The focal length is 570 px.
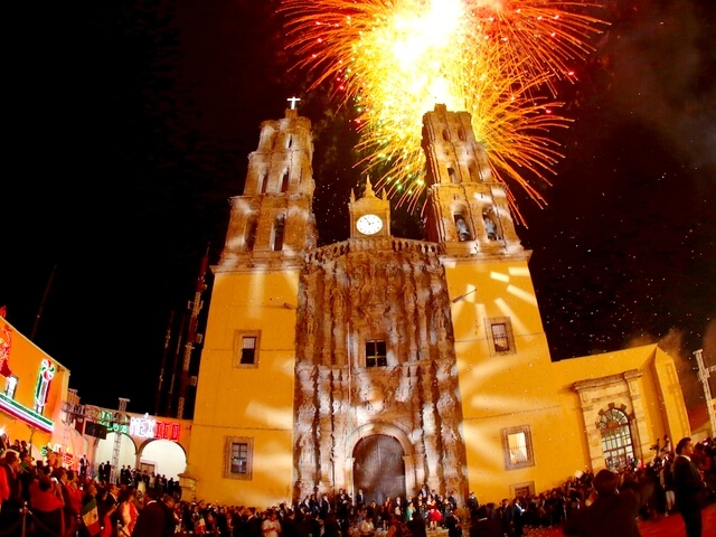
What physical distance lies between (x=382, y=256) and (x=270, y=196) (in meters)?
7.00

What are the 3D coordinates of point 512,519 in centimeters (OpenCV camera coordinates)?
(518, 839, 1897)

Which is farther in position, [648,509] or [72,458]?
[72,458]

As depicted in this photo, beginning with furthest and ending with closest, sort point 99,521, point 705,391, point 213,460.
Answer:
point 705,391
point 213,460
point 99,521

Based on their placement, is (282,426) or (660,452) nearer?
(660,452)

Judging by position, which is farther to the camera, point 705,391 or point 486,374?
point 705,391

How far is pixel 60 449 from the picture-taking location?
78.6ft

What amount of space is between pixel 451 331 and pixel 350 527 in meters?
9.79

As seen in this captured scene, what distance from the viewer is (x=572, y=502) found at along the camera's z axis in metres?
18.5

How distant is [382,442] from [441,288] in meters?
7.62

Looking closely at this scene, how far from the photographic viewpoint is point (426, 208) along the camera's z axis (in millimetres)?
31735

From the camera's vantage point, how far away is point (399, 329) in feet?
86.6

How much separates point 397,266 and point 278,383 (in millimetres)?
8000

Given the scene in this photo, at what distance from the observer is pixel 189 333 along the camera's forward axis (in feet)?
126

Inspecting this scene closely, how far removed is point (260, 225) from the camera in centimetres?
2882

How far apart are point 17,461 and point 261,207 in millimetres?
21872

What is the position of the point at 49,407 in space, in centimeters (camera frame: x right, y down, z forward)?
(-1360, 615, 2525)

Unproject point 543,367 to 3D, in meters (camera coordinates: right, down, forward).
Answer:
(8.08, 4.32, 24.76)

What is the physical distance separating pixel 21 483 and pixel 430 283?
67.5ft

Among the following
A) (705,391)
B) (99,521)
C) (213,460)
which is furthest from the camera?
(705,391)

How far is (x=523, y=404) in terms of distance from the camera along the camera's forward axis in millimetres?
23851

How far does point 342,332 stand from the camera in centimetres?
2615

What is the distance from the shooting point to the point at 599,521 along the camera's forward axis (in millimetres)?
4442
